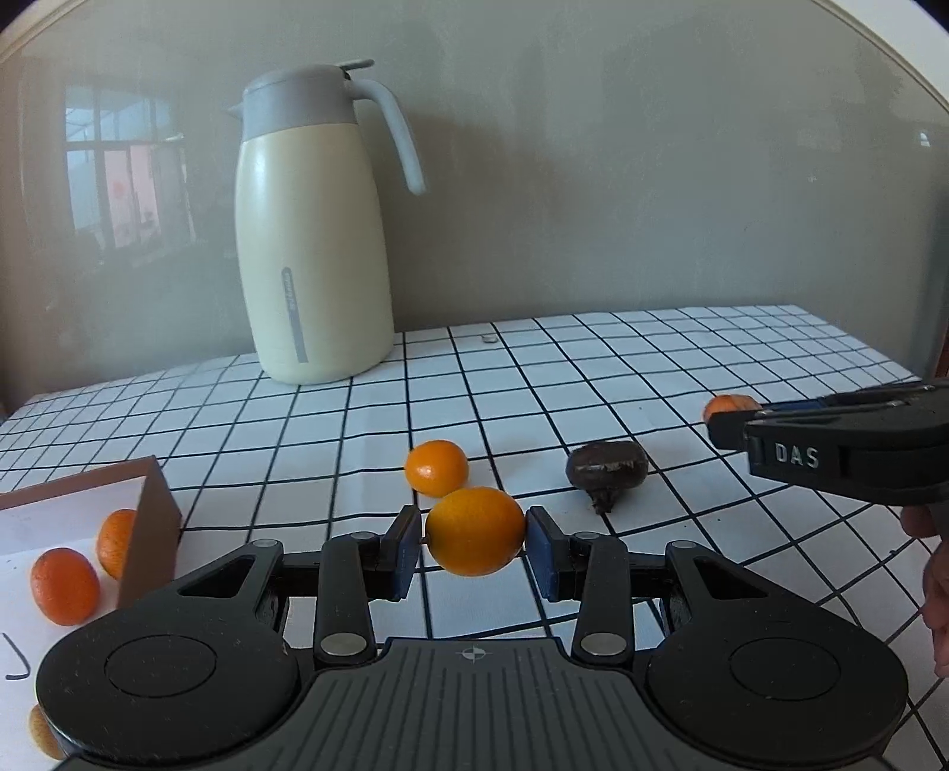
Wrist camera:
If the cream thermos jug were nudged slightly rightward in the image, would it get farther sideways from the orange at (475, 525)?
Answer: no
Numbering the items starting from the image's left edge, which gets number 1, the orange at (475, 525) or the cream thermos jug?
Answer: the cream thermos jug
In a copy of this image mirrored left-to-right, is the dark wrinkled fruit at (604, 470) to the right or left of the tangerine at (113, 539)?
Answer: left
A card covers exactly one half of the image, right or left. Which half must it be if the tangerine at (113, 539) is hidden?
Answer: left
